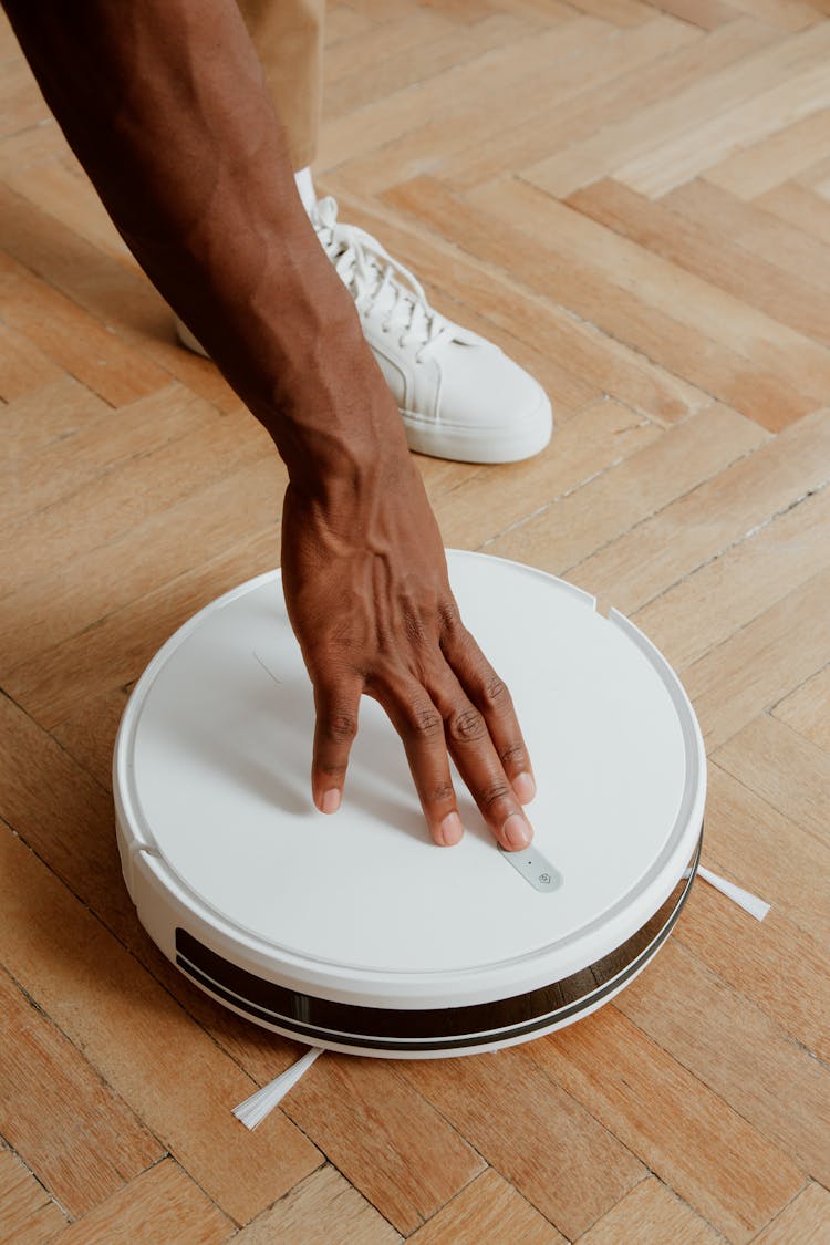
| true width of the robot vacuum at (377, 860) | 1.1 feet |
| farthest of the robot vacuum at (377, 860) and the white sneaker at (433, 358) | The white sneaker |
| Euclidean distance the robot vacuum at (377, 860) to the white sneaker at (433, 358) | 1.6 feet |
